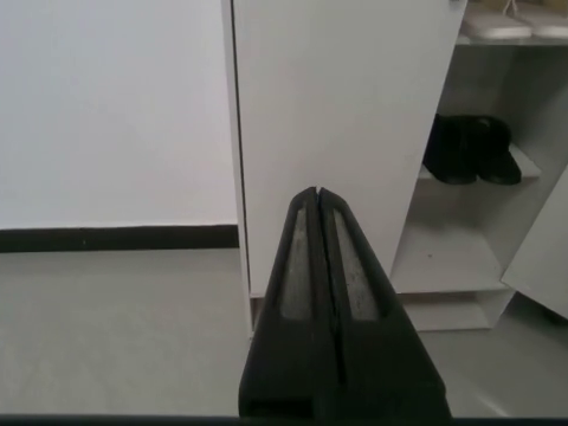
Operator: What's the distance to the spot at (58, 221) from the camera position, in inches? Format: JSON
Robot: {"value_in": 35.2}
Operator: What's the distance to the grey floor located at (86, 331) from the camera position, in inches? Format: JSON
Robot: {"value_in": 32.0}
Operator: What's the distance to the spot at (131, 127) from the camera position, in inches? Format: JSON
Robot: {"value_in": 29.9}
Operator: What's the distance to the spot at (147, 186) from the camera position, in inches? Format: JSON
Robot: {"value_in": 33.5}
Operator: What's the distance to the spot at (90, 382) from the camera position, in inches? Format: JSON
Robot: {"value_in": 29.1}
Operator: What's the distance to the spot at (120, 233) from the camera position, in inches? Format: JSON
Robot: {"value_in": 36.1}
